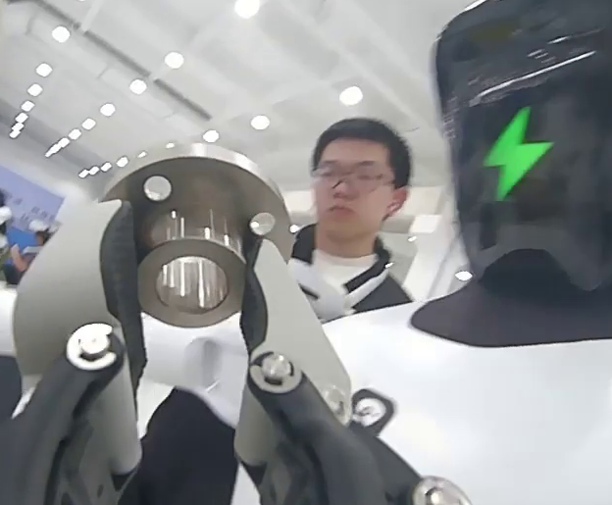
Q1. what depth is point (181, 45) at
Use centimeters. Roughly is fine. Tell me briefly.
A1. From the lens, point (181, 45) is about 651 cm away.

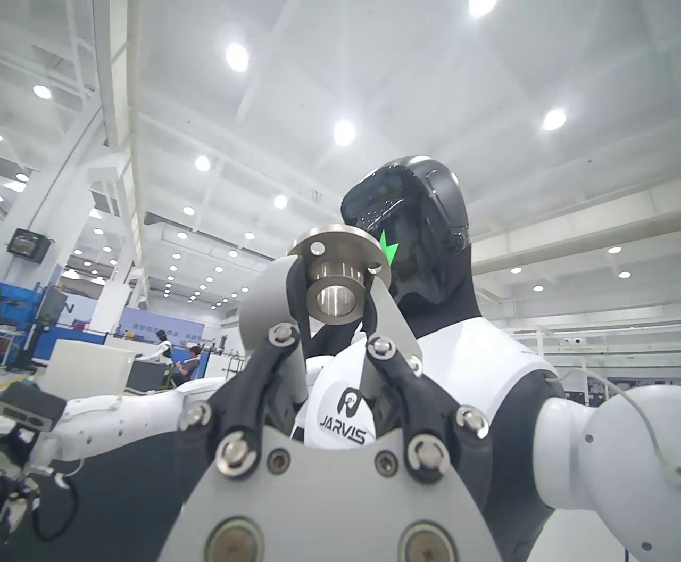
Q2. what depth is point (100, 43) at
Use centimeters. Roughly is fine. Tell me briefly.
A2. From the lens, point (100, 43) is about 312 cm away.

